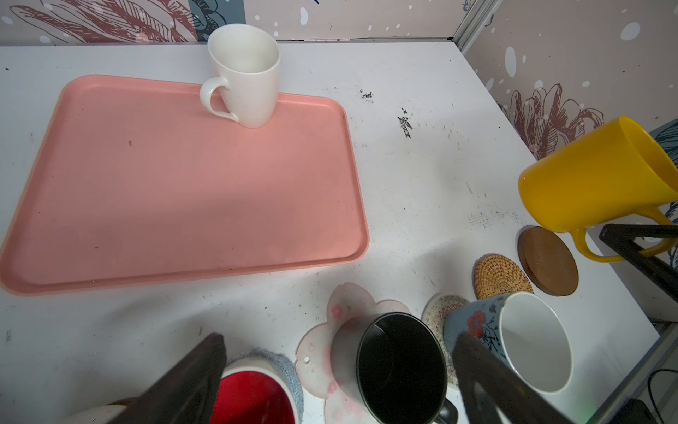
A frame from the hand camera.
gripper pushed 60 millimetres where it points... still short of the yellow mug seen at (594, 176)? Answer: yes
So is the yellow mug seen at (594, 176) left of the fingers, or right of them? Answer: right
Where does the yellow mug seen at (594, 176) lie vertically with respect to the gripper's line of approach, according to the wrist camera (mm)? Answer: 15 millimetres up
